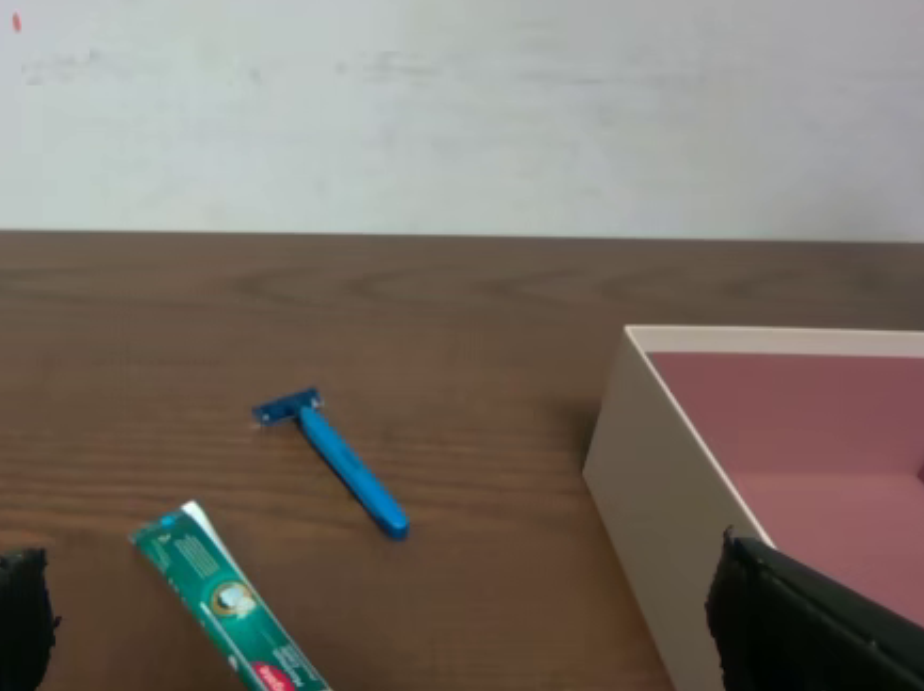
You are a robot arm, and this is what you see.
(1) Forward distance along the gripper's axis, fingertips to the toothpaste tube located at (180, 544) in centimetres? Number only.
Solution: 15.7
(2) Before grasping the toothpaste tube located at (180, 544), does the gripper need to go left? Answer yes or no.
Solution: Yes.
